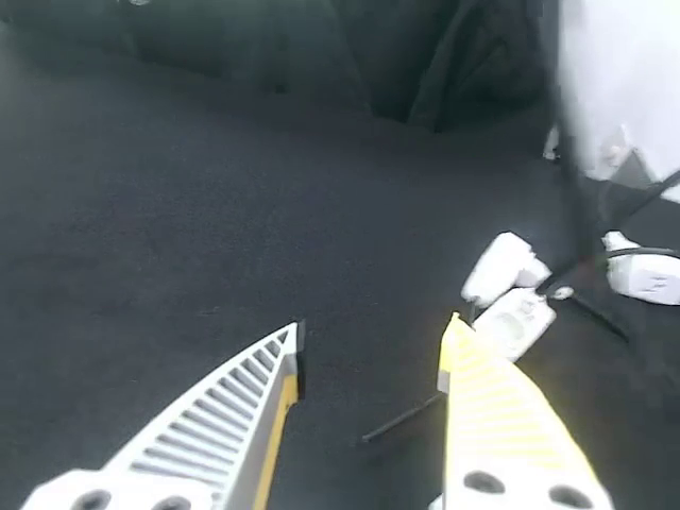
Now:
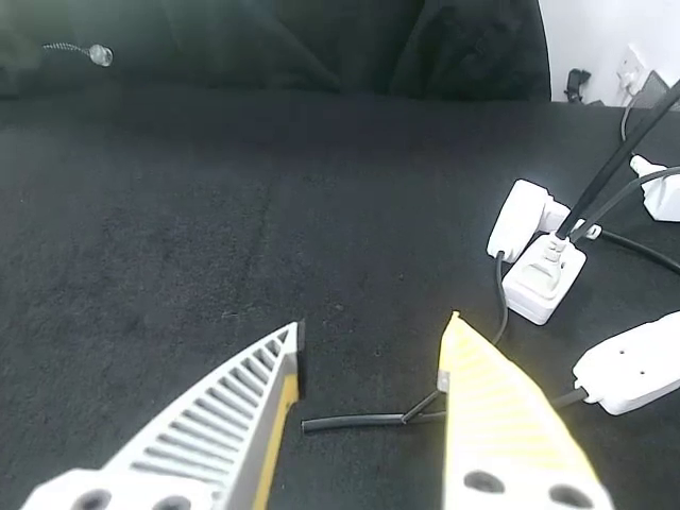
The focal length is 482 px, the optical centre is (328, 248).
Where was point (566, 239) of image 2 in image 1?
[542, 295]
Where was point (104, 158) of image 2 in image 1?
[117, 132]
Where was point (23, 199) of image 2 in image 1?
[31, 157]
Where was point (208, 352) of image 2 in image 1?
[196, 342]
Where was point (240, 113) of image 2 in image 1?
[256, 114]
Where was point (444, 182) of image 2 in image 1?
[438, 220]
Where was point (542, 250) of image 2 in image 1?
[516, 301]
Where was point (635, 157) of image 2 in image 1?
[611, 232]
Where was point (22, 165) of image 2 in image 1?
[34, 122]
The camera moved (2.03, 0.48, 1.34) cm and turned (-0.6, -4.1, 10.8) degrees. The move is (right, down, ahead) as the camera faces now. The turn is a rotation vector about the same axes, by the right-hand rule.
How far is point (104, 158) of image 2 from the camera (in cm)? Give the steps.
In image 1: (117, 132)
Lens distortion: small
Corrected for the turn = (117, 132) rotated by (0.6, 4.1, -10.8) degrees = (139, 167)
Parallax in x = 139 - 104 = 35 px
Pixels from centre = 139 - 328 = -189 px
Depth = (focal length × move right - pixels from centre × move ahead) / parallax = (482 × 2.03 - (-189) × 1.34) / 35 = (978.46 - (-253.26)) / 35 = 1231.72 / 35 = 35.2 cm
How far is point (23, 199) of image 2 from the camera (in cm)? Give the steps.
In image 1: (31, 157)
Lens distortion: small
Corrected for the turn = (31, 157) rotated by (0.6, 4.1, -10.8) degrees = (65, 208)
Parallax in x = 65 - 23 = 42 px
Pixels from centre = 65 - 328 = -263 px
Depth = (focal length × move right - pixels from centre × move ahead) / parallax = (482 × 2.03 - (-263) × 1.34) / 42 = (978.46 - (-352.42)) / 42 = 1330.88 / 42 = 31.7 cm
